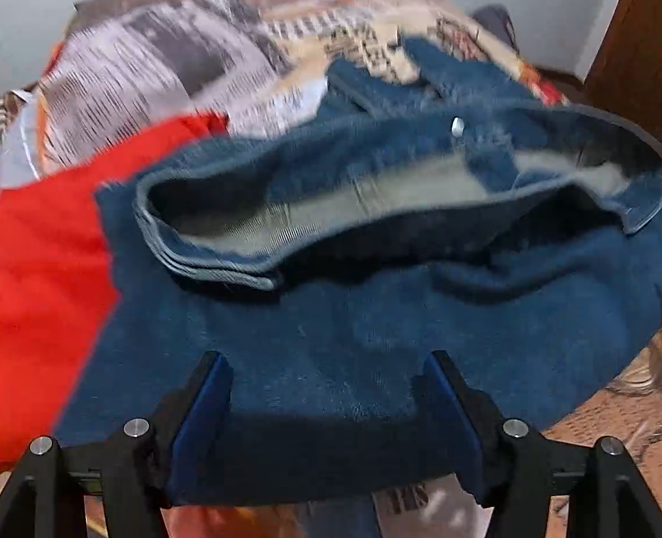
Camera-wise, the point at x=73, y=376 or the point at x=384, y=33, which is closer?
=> point at x=73, y=376
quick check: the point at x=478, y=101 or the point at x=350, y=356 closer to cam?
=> point at x=350, y=356
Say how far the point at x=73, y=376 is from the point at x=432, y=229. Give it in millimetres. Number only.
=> 195
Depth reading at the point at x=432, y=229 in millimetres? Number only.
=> 159
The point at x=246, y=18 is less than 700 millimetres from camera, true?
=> Yes
